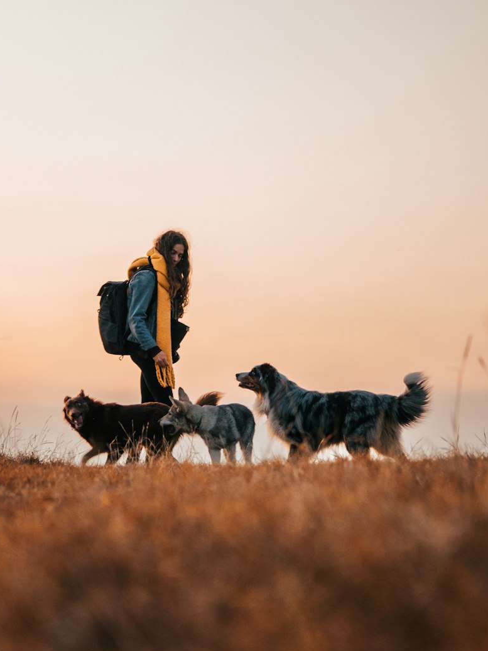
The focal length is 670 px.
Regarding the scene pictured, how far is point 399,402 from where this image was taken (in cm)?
767

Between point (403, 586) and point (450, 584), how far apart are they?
13cm

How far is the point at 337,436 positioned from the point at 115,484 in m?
3.85

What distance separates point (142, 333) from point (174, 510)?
4.50 m

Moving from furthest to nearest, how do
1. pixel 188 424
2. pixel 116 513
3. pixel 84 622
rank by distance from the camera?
1. pixel 188 424
2. pixel 116 513
3. pixel 84 622

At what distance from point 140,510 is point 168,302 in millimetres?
4910

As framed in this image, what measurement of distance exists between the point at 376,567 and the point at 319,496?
97 cm

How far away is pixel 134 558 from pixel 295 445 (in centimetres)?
531

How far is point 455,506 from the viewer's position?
102 inches

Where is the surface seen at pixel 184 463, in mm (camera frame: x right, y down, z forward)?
(-499, 1170, 5680)

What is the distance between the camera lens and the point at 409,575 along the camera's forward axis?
1925 millimetres

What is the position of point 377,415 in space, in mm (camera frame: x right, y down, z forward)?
(1536, 1036, 7693)

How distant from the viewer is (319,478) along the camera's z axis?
3926 mm

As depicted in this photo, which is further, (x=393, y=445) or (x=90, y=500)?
(x=393, y=445)

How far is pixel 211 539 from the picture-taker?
2360 millimetres

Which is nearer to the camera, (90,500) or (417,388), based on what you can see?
(90,500)

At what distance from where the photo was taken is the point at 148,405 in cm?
890

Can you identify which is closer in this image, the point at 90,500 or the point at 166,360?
the point at 90,500

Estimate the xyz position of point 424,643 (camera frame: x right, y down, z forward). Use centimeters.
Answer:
(44, 77, 164)

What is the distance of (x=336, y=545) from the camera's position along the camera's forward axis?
7.04 feet

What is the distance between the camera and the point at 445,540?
2077 mm

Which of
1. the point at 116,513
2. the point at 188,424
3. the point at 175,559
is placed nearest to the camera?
the point at 175,559

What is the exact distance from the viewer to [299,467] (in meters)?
4.60
